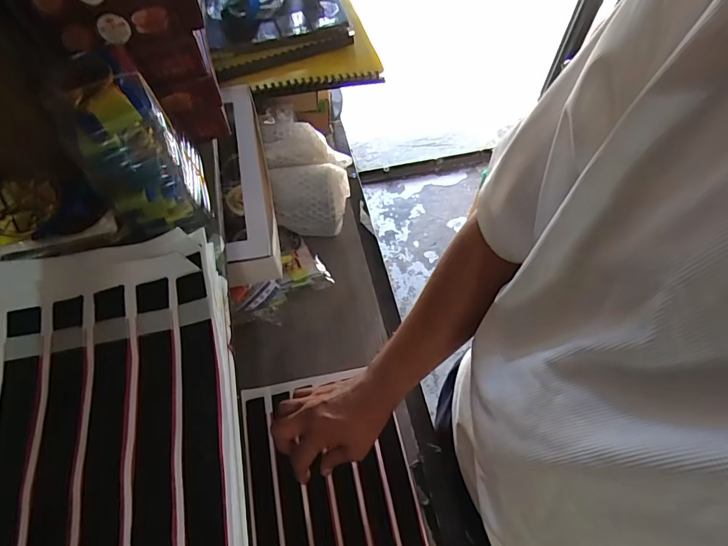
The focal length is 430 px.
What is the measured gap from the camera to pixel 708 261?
21.5 centimetres

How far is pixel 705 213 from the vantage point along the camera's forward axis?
0.709 ft

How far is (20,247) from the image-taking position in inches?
14.14

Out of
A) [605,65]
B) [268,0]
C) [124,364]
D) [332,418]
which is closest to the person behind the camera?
[605,65]

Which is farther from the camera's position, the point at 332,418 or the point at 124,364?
the point at 332,418

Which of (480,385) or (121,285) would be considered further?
(480,385)

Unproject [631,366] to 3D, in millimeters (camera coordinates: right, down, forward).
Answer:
(152, 53, 257)

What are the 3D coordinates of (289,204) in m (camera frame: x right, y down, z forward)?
(-0.116, -0.105, 0.658)

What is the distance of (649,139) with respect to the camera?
24.4cm

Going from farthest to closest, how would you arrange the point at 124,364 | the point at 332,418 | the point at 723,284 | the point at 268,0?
the point at 268,0 → the point at 332,418 → the point at 124,364 → the point at 723,284

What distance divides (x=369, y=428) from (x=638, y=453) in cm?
30.7

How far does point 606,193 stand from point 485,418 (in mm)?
221

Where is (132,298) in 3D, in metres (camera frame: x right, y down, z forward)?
(-0.192, 0.021, 0.346)

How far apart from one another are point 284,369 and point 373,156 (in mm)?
1361

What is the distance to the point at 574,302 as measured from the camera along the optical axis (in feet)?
1.032

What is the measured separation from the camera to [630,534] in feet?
0.877

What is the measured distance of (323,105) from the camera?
77.6 cm

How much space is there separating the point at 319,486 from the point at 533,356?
336 millimetres

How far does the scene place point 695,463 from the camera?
0.220m

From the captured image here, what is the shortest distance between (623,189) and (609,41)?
0.083m

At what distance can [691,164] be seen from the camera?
8.92 inches

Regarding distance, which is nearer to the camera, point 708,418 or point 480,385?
point 708,418
